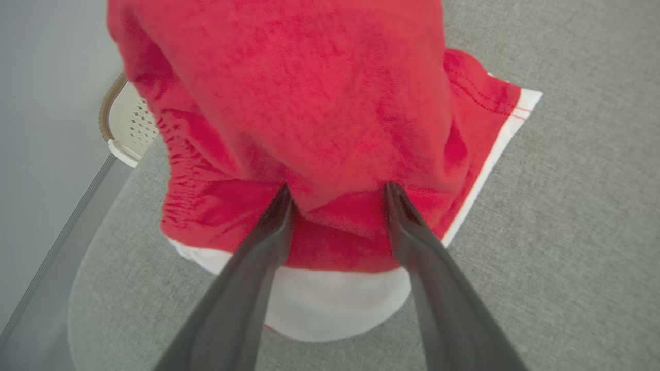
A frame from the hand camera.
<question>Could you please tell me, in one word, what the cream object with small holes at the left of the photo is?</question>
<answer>Basket</answer>
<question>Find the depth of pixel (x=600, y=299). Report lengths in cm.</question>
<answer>I'd say 10.9 cm.</answer>
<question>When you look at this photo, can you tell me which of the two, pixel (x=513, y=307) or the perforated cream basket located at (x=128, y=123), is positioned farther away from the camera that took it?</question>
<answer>That's the perforated cream basket located at (x=128, y=123).</answer>
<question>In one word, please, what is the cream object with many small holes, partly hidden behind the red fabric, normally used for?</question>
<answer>Storage</answer>
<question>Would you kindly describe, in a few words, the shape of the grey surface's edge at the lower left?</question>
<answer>A rounded curve</answer>
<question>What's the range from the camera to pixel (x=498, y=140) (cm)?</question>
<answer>Roughly 12.2 cm.</answer>
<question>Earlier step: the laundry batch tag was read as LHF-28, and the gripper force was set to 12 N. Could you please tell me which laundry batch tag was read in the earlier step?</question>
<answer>LHF-28</answer>
